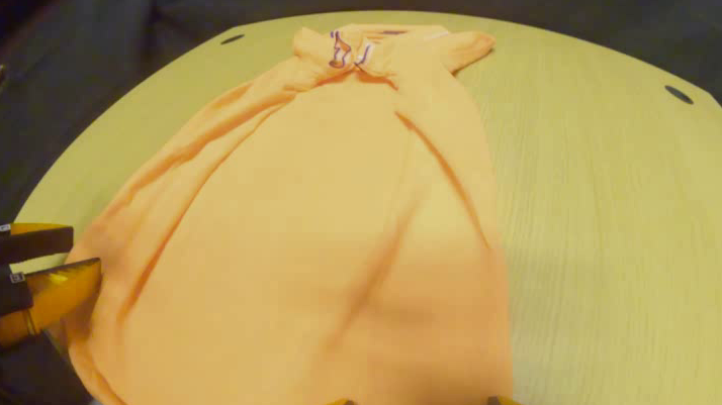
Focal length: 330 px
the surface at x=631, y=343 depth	11cm.
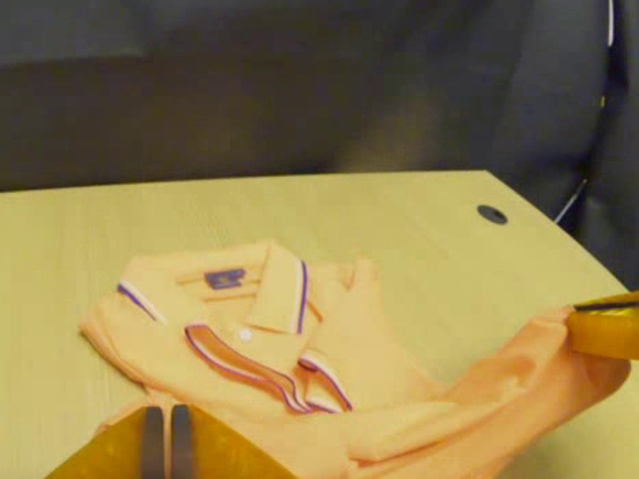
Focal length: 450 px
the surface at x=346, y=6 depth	56cm.
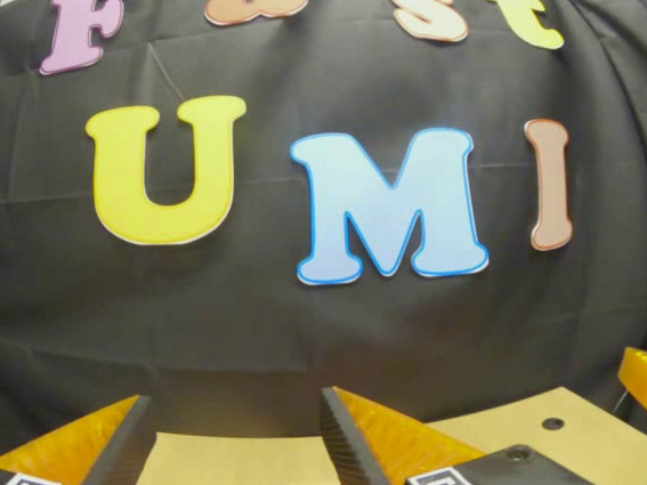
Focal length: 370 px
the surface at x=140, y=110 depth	73cm.
